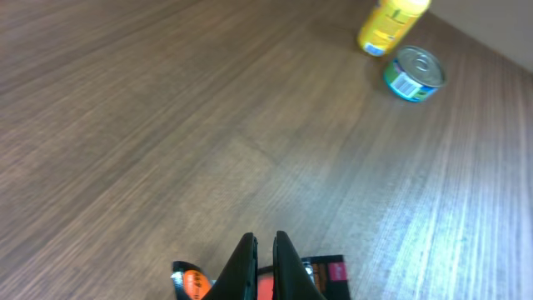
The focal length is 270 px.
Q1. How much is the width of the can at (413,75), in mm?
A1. approximately 68 mm

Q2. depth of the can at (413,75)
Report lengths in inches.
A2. approximately 13.8 in

